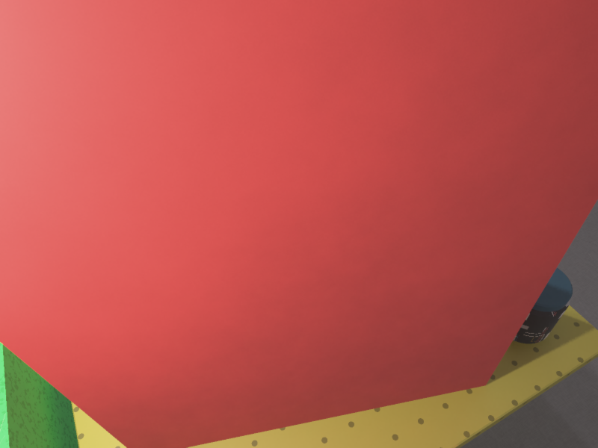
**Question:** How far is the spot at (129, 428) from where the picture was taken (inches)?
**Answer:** 20.0

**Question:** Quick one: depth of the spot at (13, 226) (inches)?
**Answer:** 10.4

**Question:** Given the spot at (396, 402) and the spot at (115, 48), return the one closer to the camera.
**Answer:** spot at (115, 48)

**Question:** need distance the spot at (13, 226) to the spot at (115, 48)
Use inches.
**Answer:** 5.3

